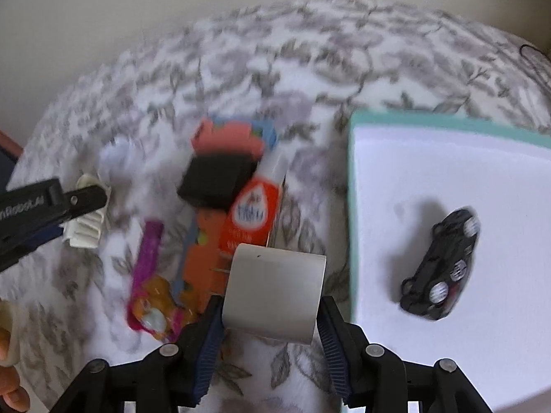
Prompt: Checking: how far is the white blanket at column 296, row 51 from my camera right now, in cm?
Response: 23.8 cm

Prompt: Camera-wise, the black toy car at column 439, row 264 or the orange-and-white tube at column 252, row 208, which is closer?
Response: The black toy car

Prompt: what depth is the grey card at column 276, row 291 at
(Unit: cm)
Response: 10.9 cm

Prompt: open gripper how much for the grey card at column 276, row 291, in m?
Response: 0.041 m

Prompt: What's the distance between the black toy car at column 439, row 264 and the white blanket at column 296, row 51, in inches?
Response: 10.5 in

